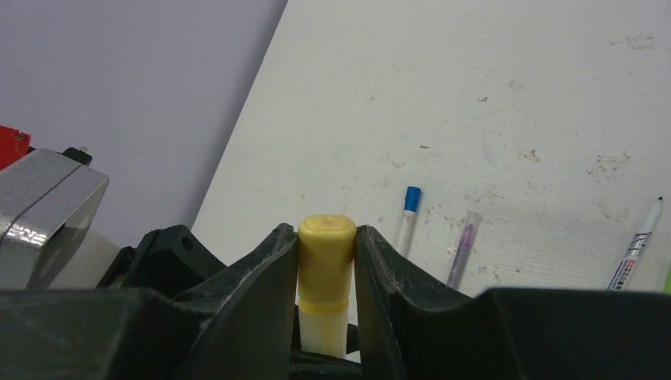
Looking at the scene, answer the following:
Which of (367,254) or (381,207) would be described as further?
(381,207)

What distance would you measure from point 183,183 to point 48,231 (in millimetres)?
574

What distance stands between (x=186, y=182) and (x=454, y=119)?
480 millimetres

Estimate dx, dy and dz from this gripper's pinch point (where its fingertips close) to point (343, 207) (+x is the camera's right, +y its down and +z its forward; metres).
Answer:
(0.018, 0.006, 0.334)

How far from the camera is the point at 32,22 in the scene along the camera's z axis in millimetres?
430

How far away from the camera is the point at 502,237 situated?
1.201 feet

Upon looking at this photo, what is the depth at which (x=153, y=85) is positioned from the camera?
1.849 ft

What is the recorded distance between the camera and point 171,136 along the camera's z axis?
0.603 meters

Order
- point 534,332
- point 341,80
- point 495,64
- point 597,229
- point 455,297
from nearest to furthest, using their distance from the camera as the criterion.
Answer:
point 534,332, point 455,297, point 597,229, point 495,64, point 341,80

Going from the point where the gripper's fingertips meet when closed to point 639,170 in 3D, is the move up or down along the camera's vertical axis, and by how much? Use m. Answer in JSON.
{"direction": "up", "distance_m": 0.036}

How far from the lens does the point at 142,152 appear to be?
56.6 centimetres

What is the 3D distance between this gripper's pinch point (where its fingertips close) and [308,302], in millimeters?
33

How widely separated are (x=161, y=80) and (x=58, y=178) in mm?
532

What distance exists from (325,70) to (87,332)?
23.93 inches

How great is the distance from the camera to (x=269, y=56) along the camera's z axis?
2.286ft

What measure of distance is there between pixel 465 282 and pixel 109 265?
1.092 feet

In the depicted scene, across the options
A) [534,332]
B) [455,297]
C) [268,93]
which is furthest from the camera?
[268,93]

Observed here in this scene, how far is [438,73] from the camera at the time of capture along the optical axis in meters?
0.477

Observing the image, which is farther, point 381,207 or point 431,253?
point 381,207

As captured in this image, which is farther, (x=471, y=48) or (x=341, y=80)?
(x=341, y=80)

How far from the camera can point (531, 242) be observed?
35.1cm

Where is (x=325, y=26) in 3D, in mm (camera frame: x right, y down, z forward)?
(-14, -303, 637)

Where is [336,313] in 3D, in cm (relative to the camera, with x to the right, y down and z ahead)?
(0.2, 5.6, 15.7)

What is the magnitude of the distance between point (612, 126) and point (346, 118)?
12.91 inches

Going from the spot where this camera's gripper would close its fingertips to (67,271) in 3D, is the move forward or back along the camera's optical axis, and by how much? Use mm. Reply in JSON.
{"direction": "back", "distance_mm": 21}

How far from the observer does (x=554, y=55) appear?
0.402m

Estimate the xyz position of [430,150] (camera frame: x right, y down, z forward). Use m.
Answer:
(0.126, -0.050, 0.443)
